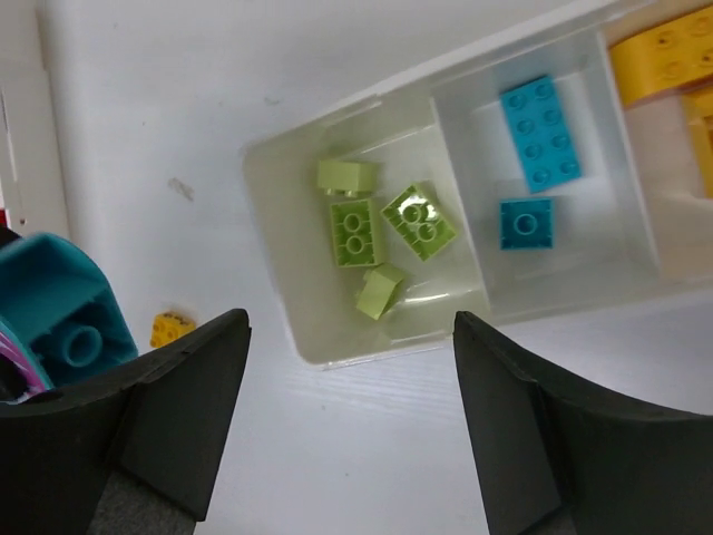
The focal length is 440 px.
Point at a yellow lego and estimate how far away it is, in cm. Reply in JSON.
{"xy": [167, 328], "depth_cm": 39.5}
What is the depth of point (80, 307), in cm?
13.4
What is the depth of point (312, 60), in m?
0.33
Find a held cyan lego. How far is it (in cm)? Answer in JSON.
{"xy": [50, 312], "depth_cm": 12.8}
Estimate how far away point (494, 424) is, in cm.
10.3
